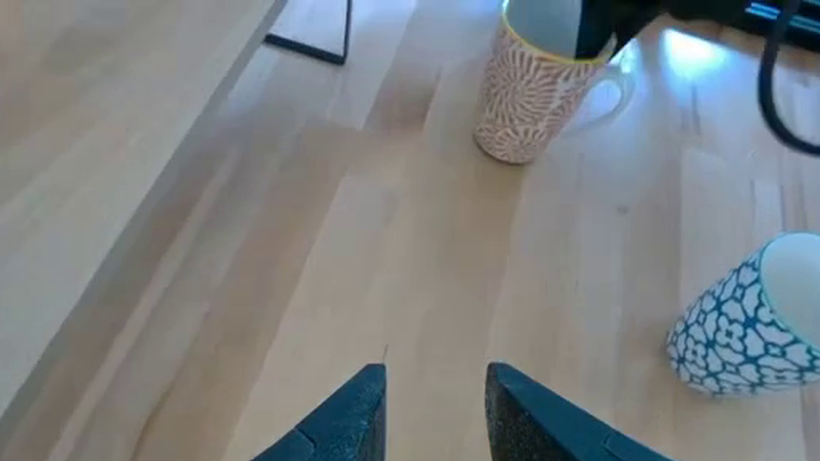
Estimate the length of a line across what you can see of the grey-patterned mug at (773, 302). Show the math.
True size ~ 8.3 cm
Opposite edges: (759, 251), (798, 386)
Size in pixels = sqrt((798 - 759)**2 + (386 - 251)**2) = 141 px
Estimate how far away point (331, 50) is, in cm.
48.0
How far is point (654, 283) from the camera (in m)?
0.410
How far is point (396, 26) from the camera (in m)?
0.507
